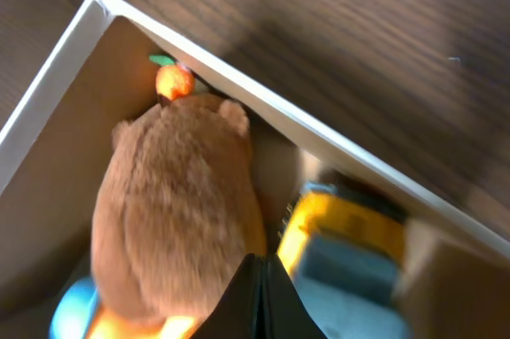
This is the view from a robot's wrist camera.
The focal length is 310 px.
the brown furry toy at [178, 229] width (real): 69 millimetres
